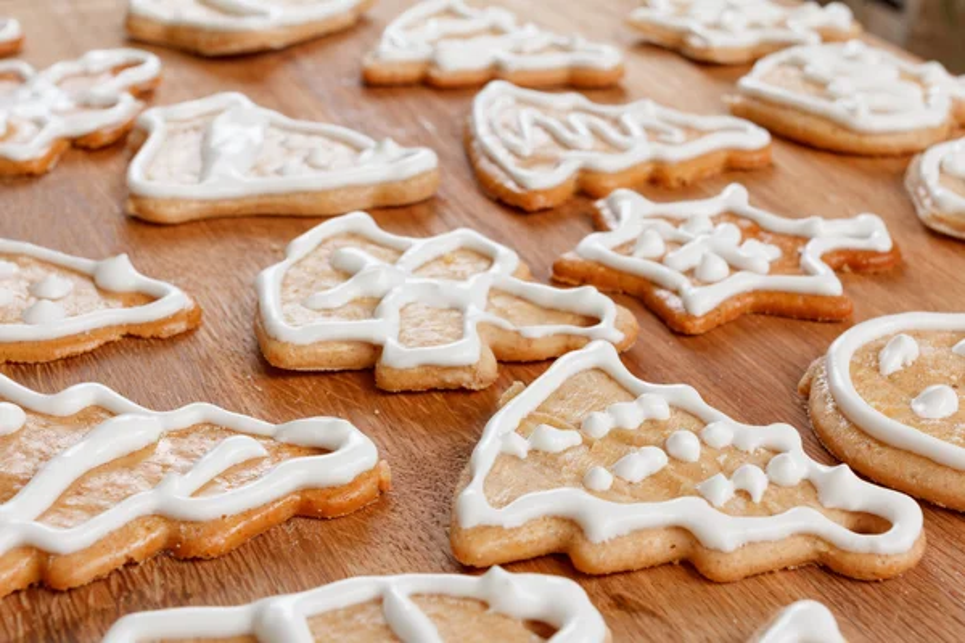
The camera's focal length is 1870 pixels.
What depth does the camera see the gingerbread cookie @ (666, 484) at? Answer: Roughly 34 centimeters.
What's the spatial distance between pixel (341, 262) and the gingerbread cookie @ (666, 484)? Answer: Roughly 10 centimeters.
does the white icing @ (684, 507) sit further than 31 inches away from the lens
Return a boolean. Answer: False
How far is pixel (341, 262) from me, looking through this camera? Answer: Roughly 40 centimeters.
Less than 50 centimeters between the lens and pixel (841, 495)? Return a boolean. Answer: True
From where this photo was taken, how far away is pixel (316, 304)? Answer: Roughly 39 centimeters.
